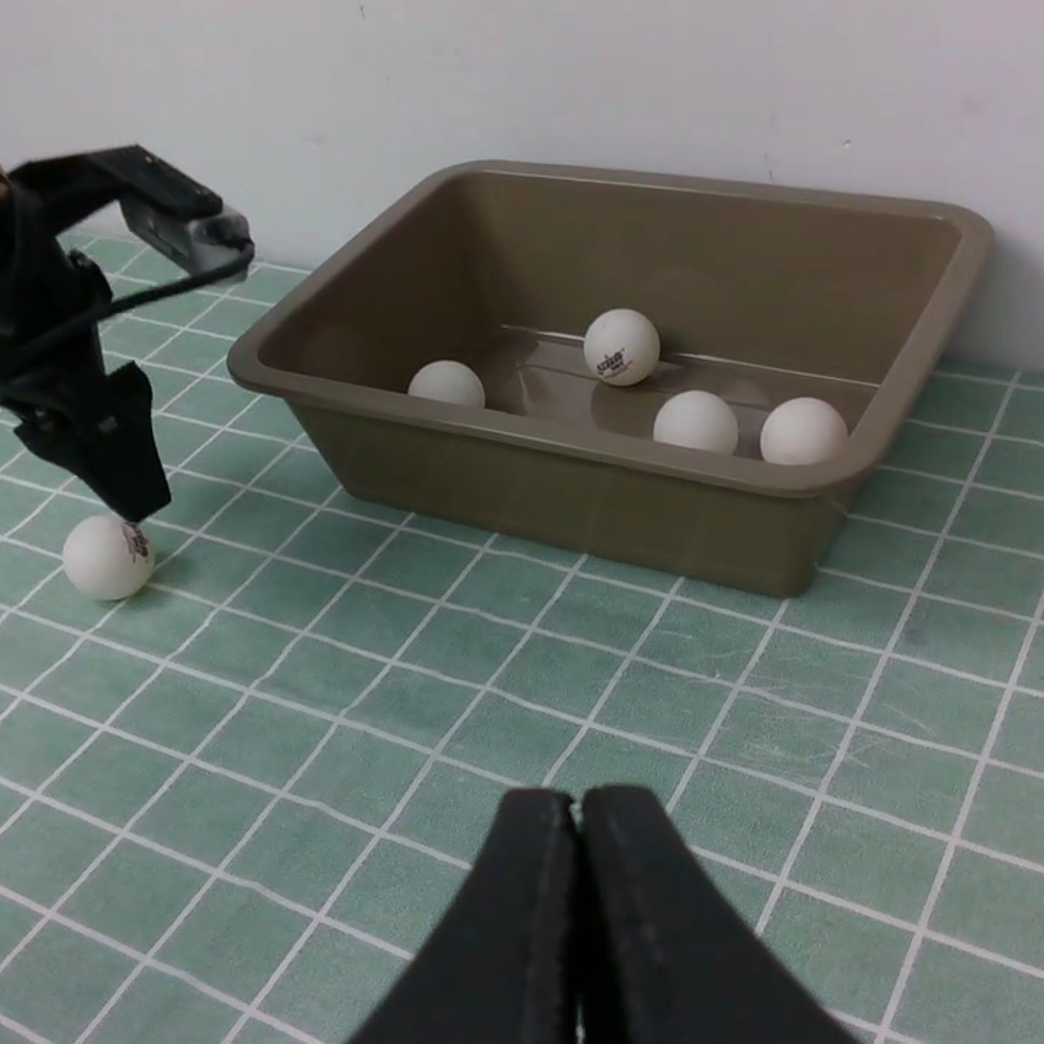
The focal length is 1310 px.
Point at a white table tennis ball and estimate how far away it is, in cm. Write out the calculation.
Position in the image: (109, 560)
Opposite edges: (69, 537), (147, 581)
Apparent size = sqrt((147 - 69)**2 + (581 - 537)**2) = 90 px
Actual size ~ 4.1 cm
Depth = focal length * actual size / apparent size = 1310 * 4.1 / 90 = 59.7 cm
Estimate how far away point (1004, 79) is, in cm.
60.0
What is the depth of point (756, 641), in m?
0.557
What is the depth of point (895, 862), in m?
0.465
